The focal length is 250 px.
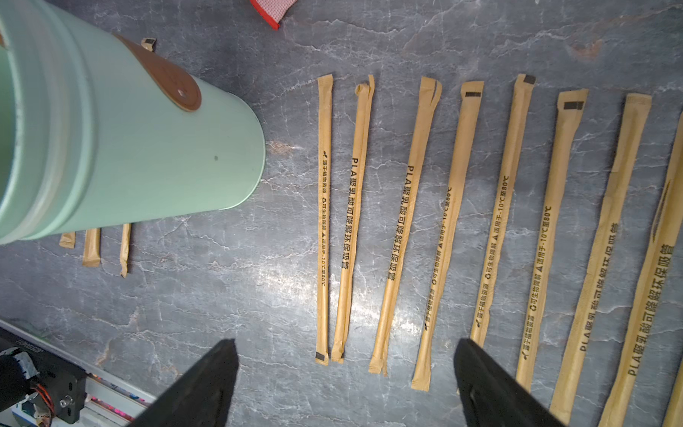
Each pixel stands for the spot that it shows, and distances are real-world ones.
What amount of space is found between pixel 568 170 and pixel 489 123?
0.204ft

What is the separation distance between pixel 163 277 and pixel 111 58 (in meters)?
0.23

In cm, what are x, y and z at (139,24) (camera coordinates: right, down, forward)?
(-20.2, -17.7, 25.4)

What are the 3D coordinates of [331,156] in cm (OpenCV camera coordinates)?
(-0.8, -4.6, 22.1)

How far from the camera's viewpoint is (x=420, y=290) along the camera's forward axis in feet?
0.70

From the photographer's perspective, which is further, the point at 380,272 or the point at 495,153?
the point at 380,272

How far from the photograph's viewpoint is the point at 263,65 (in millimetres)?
227

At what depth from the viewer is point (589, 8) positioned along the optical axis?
0.549ft

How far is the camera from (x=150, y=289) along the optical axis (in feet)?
0.94

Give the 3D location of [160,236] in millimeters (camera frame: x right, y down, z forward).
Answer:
(-194, 23, 275)

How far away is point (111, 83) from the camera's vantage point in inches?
4.47

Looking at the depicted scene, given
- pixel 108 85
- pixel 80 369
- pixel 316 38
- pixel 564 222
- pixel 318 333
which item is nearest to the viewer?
pixel 108 85

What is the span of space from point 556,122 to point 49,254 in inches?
21.55

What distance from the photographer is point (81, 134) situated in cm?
10.3

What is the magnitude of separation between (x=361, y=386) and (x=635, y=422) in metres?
0.20

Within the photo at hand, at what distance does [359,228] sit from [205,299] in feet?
0.59

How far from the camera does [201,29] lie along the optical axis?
23.8 cm

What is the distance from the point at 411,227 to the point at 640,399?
19.7 centimetres

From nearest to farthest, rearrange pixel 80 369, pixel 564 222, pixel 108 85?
pixel 108 85, pixel 564 222, pixel 80 369

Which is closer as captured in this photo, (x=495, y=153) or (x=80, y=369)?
(x=495, y=153)

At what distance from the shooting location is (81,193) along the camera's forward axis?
11.1 cm

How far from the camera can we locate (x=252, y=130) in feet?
0.72
